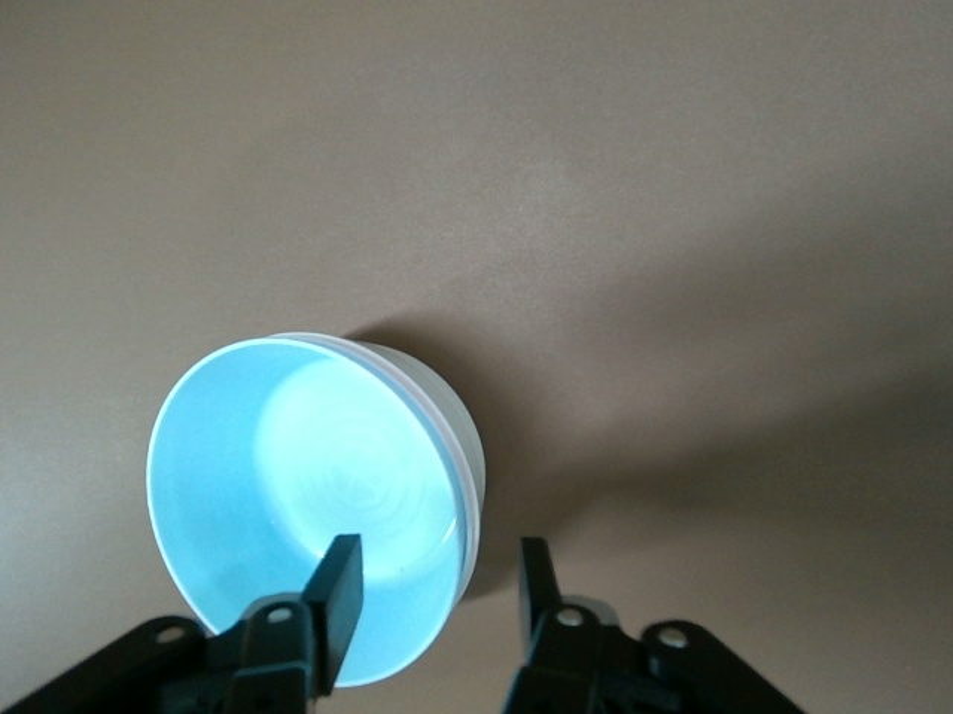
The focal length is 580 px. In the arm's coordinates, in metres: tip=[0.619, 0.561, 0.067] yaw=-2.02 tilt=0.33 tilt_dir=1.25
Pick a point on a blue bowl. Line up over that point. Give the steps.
Blue bowl: at (300, 476)
Where the gripper would land: (461, 544)
Error right in the picture ≈ -0.086 m
Error up in the picture ≈ -0.001 m
Picture right, in the arm's axes = (cos(yaw), sin(yaw)) = (cos(-2.02), sin(-2.02)) = (-0.434, -0.901)
Picture up, in the arm's axes = (-sin(yaw), cos(yaw)) = (0.901, -0.434)
Move = error right * picture right + error up * picture up = -0.086 * (-0.434, -0.901) + (-0.001) * (0.901, -0.434) = (0.036, 0.078) m
Target = tip + move = (0.619, 0.561) + (0.036, 0.078) = (0.655, 0.639) m
Distance to move = sqrt(0.036^2 + 0.078^2) = 0.086 m
Lined up already (within 0.02 m)? 0.086 >= 0.02, so no
